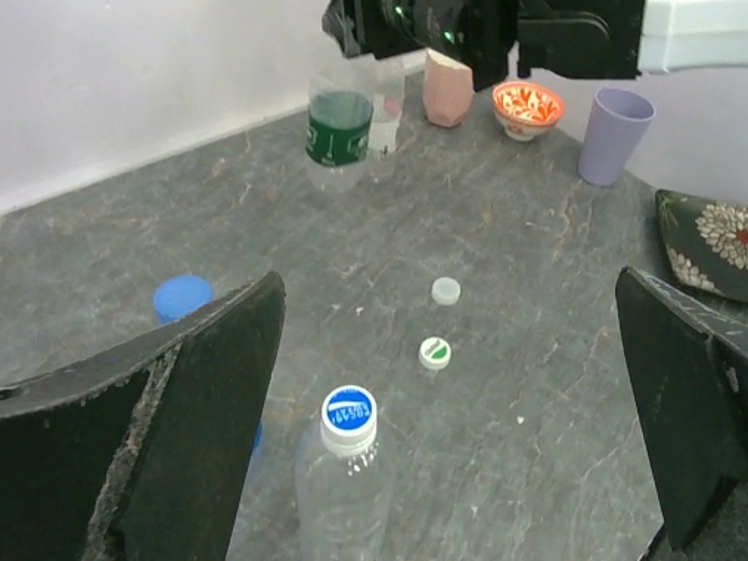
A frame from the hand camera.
Does the dark green label measure over 0.02 meters across? Return a boolean.

true

Is the bottle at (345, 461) a place that the dark green label reaches by moving closer to the camera or farther from the camera?

closer

Does the blue cap at (180, 296) appear to the left or to the right of the plain white cap at (446, 291) in the frame?

left

